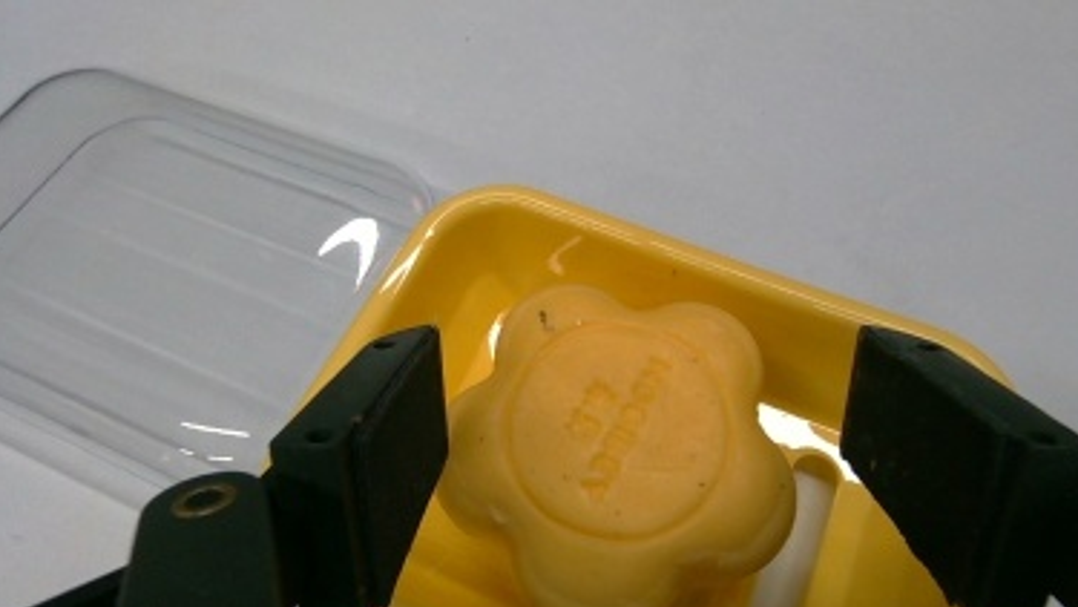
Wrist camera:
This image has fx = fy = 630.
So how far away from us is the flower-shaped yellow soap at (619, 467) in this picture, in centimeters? The camera is 10.2 centimeters from the flower-shaped yellow soap at (619, 467).
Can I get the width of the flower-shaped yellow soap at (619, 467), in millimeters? Just about 58 millimeters.
